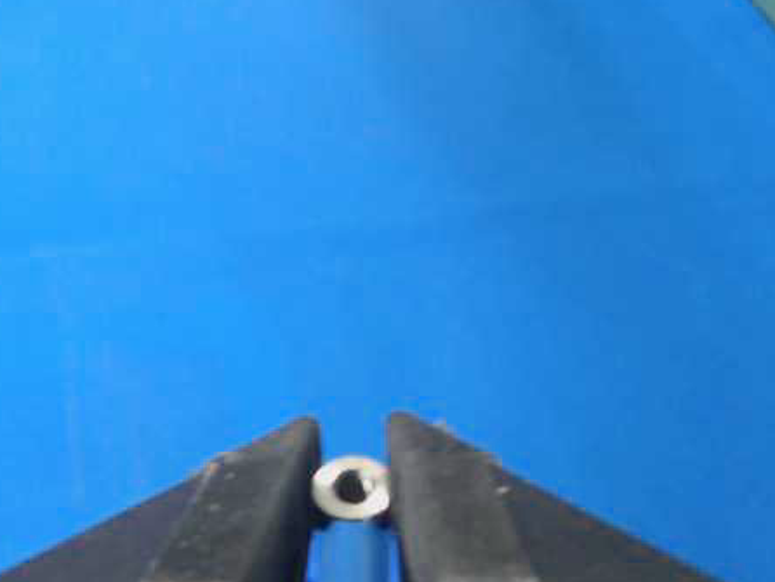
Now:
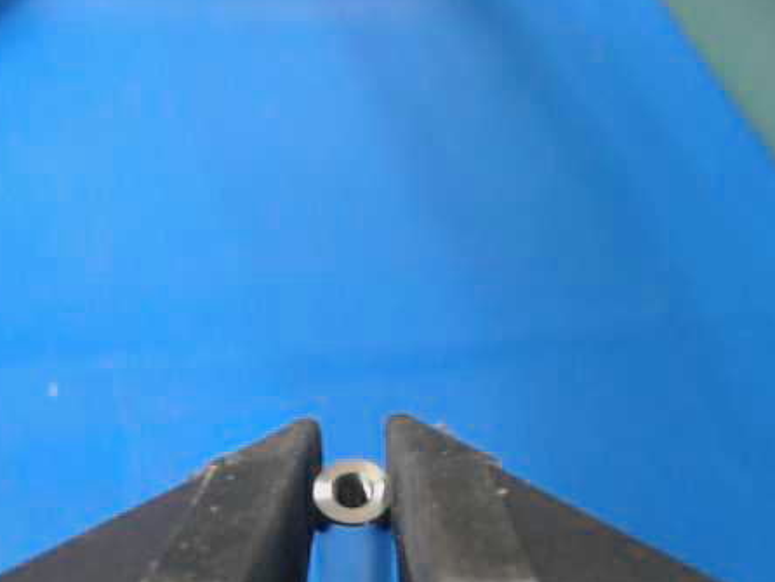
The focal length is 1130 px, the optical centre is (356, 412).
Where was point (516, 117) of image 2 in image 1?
out of view
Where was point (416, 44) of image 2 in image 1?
out of view
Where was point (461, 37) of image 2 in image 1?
out of view
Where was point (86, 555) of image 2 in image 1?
on the gripper
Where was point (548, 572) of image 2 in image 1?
on the gripper
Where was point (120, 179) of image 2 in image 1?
out of view
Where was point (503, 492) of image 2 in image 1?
on the gripper
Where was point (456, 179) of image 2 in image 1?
out of view
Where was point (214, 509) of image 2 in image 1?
on the gripper
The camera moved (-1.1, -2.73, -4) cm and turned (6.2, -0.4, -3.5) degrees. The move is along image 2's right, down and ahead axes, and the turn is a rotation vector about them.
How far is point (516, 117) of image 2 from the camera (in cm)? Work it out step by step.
Match in image 1: out of view, so can't triangulate
Depth by eye ≈ 49.8 cm
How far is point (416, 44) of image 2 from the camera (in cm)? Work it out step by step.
Match in image 1: out of view, so can't triangulate
Depth by eye ≈ 53.3 cm
